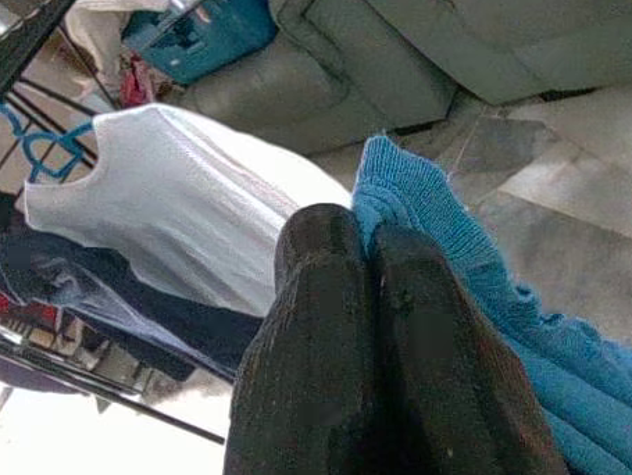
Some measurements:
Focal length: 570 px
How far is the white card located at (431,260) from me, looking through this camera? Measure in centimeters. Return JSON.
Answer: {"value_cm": null}
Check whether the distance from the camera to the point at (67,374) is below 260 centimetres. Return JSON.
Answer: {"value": true}
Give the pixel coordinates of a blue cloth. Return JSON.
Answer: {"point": [528, 342]}
